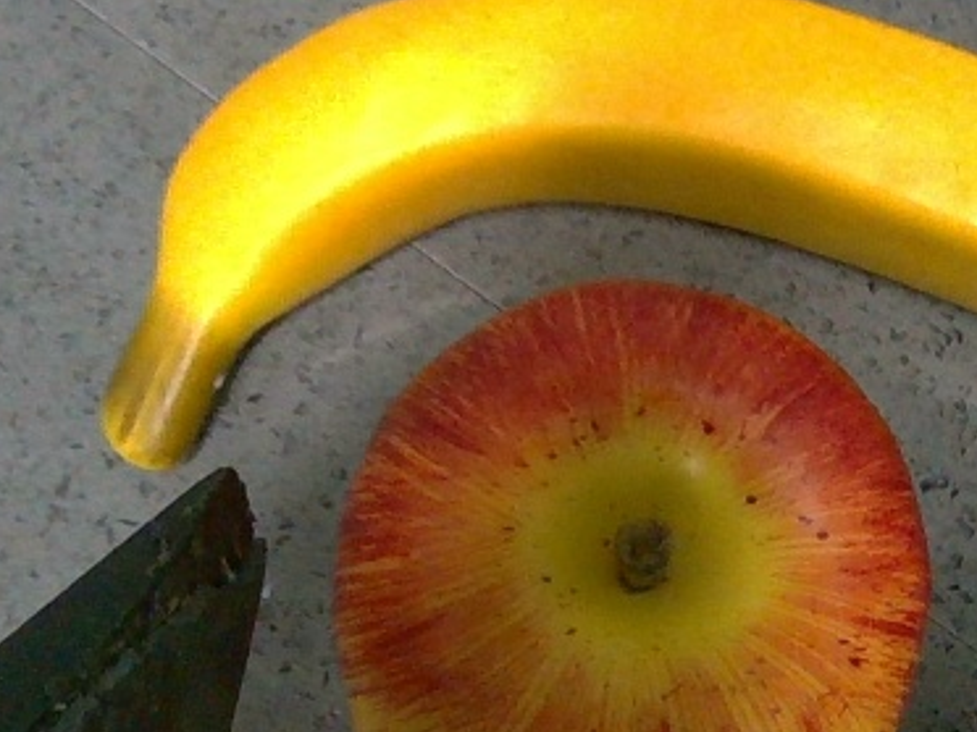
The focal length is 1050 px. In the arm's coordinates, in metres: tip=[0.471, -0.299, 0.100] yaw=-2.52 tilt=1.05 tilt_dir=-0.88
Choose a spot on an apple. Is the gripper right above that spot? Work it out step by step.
Apple: pixel (634, 578)
Spot straight below the gripper: (668, 511)
Offset right in the image ≈ -0.003 m
Offset up in the image ≈ -0.006 m
Image right, in the arm's axes = (cos(yaw), sin(yaw)) = (cos(-2.52), sin(-2.52)) = (-0.813, -0.582)
Image up, in the arm's axes = (-sin(yaw), cos(yaw)) = (0.582, -0.813)
Move = offset right × image right + offset up × image up = -0.003 × (-0.813, -0.582) + (-0.006) × (0.582, -0.813) = (-0.001, 0.007) m
New position = tip + move = (0.471, -0.299) + (-0.001, 0.007) = (0.470, -0.292) m
Length of the move = √((-0.001)² + 0.007²) = 0.007 m
Lined up (within 0.02 m)? 0.007 < 0.02, so yes
